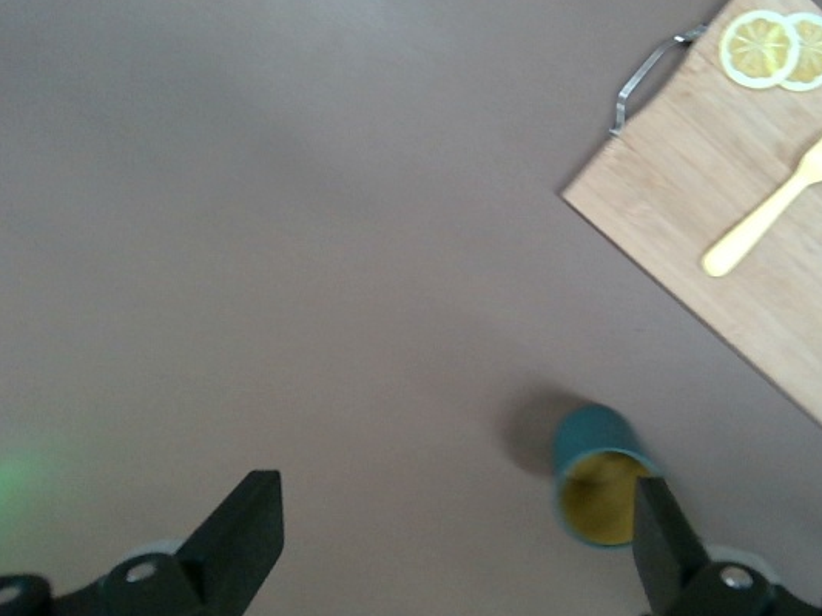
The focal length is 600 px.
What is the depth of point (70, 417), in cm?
54.4
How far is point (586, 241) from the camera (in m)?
0.507
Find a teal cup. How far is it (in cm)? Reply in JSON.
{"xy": [613, 468], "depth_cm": 52.7}
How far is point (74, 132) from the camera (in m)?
0.505
